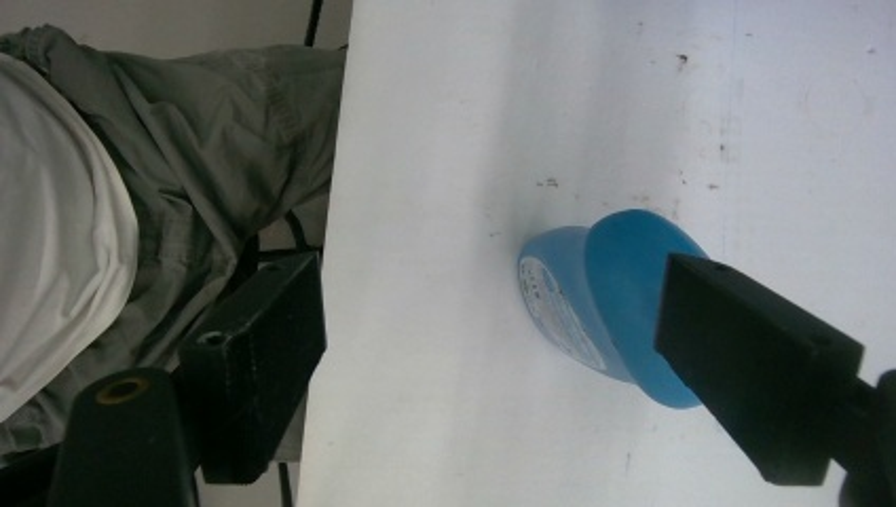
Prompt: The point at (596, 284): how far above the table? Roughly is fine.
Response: 15 centimetres

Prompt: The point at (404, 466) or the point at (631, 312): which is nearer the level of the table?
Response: the point at (404, 466)

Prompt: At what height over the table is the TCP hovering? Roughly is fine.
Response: 22 centimetres

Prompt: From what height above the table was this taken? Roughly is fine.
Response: 33 centimetres

